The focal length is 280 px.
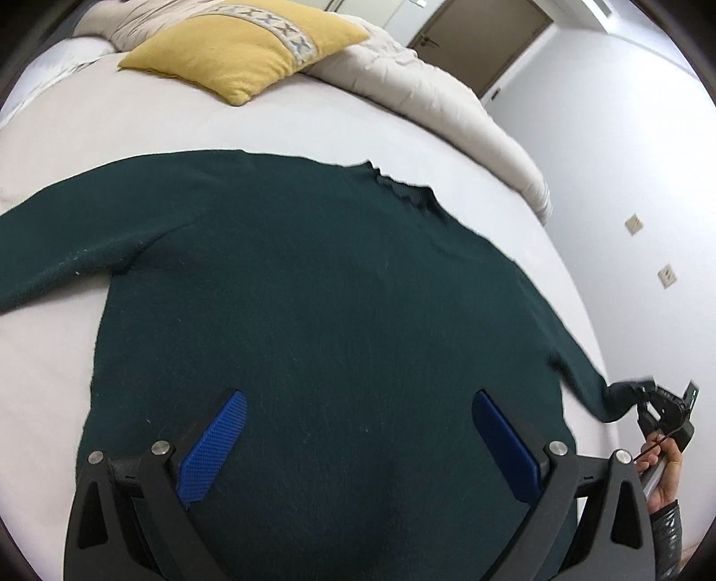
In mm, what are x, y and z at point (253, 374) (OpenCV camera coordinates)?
(-57, 36, 137)

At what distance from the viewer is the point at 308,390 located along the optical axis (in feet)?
0.480

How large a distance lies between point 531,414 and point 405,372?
6.54 inches

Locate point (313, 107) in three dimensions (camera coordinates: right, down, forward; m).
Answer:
(-0.080, -0.352, 0.382)

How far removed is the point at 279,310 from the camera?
0.161 m

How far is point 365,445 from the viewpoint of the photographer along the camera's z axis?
0.467 feet

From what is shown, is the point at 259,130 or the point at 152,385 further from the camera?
the point at 259,130

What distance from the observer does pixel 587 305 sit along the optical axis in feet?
3.373

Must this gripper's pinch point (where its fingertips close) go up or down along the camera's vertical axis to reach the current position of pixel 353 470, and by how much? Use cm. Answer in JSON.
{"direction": "down", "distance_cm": 5.5}

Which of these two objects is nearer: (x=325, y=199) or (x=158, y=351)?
(x=158, y=351)

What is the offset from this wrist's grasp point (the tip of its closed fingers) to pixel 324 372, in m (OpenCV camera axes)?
(-0.020, 0.004, 0.026)

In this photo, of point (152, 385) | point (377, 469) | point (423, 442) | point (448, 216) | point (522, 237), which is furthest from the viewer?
point (522, 237)

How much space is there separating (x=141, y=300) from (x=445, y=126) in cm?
75.6

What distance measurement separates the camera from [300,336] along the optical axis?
160mm

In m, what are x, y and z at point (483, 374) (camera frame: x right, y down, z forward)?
(0.108, 0.058, 0.215)

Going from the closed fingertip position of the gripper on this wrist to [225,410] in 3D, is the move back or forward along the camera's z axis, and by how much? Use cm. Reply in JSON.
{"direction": "back", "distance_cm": 4.2}

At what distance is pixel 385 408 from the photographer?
0.527ft

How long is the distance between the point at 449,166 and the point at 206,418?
1.994 ft

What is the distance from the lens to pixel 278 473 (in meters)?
0.114

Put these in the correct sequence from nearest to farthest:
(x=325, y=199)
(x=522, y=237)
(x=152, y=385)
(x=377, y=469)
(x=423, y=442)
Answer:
(x=152, y=385)
(x=377, y=469)
(x=423, y=442)
(x=325, y=199)
(x=522, y=237)

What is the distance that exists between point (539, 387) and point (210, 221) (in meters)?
0.351

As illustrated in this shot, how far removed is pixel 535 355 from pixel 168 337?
0.348 metres

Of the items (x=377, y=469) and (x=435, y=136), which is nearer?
(x=377, y=469)

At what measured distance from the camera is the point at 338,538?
107 mm

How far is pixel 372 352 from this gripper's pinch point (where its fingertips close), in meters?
0.048

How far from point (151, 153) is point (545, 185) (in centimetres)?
103.8

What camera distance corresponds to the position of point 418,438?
6.34 inches
